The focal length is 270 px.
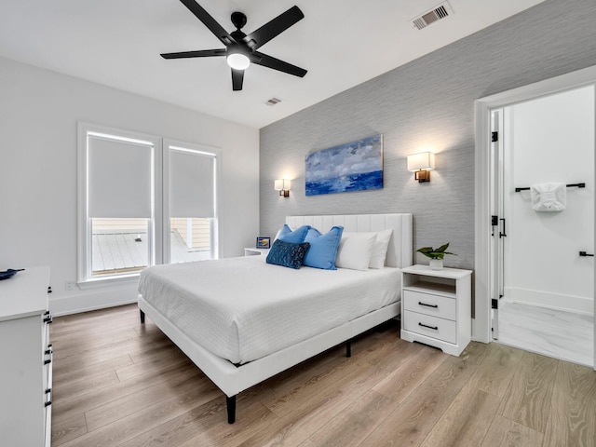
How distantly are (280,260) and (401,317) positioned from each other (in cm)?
137

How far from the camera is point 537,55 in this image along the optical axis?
2203 mm

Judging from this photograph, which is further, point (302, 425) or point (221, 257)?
point (221, 257)

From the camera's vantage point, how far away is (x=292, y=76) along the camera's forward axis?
10.8 feet

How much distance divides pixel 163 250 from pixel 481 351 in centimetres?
405

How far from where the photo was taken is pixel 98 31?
2.52 meters

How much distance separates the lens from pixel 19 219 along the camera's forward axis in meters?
3.05

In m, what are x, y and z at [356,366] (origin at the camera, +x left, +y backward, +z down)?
(-0.46, -2.15, 1.13)

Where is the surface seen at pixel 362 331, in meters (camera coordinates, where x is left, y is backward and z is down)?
(-0.57, -2.37, 0.94)

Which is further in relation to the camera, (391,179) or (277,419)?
(391,179)

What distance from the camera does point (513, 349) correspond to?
236 centimetres

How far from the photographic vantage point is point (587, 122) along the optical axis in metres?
3.20

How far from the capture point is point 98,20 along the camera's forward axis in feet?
7.84

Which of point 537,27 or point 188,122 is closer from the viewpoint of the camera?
point 537,27

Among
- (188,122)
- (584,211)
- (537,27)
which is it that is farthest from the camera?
(188,122)

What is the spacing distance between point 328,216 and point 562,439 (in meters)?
2.84

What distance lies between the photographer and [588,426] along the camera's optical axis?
1.48m

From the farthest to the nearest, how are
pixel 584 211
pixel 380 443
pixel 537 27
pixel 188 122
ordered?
pixel 188 122, pixel 584 211, pixel 537 27, pixel 380 443

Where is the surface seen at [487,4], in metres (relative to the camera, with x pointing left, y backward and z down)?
(-1.53, -2.19, -1.77)

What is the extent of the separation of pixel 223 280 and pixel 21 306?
4.29 ft

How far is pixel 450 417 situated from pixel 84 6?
13.1 ft

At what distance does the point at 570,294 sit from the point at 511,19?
3.10 m

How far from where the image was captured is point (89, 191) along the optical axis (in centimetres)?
352
